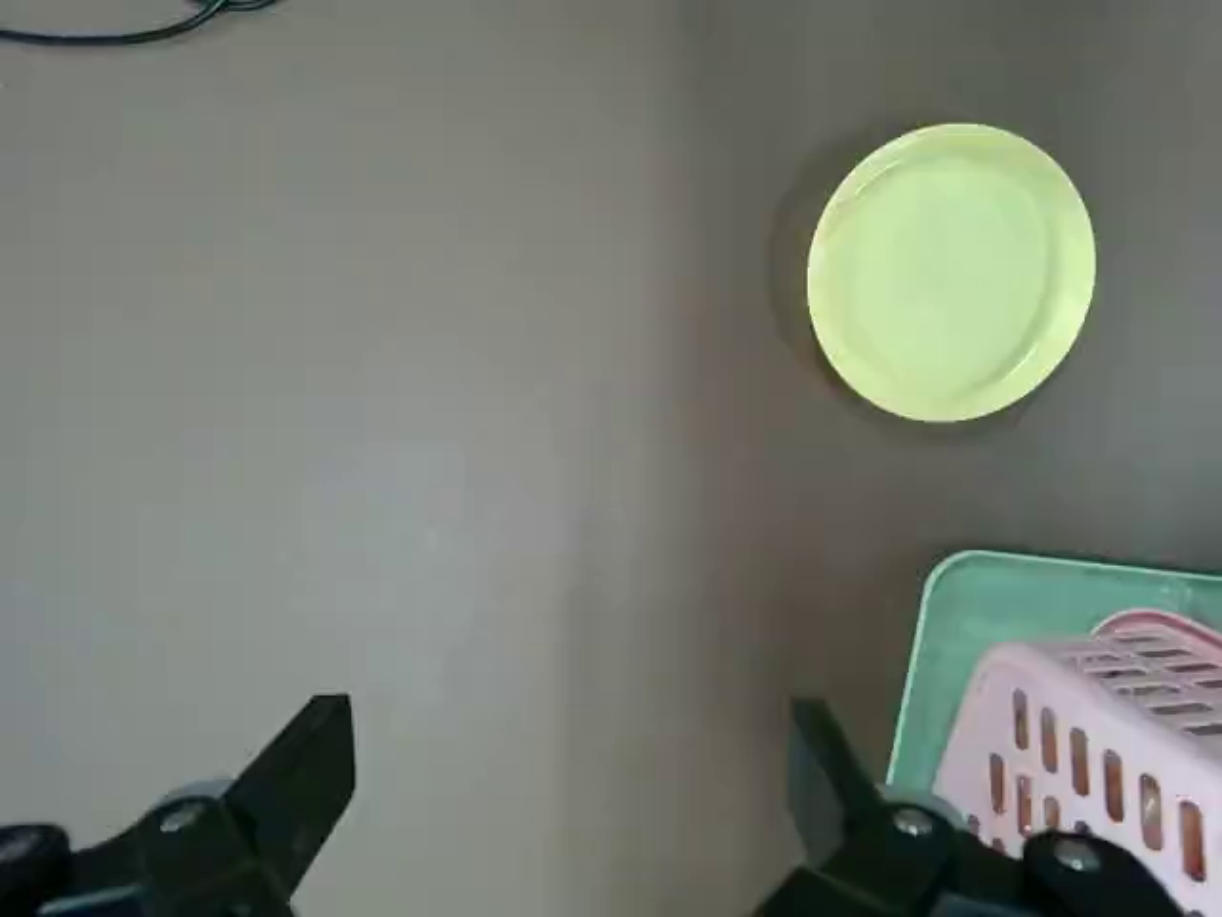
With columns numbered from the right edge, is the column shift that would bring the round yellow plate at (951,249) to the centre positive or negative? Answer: positive
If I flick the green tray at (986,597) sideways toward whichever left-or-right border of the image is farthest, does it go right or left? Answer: left
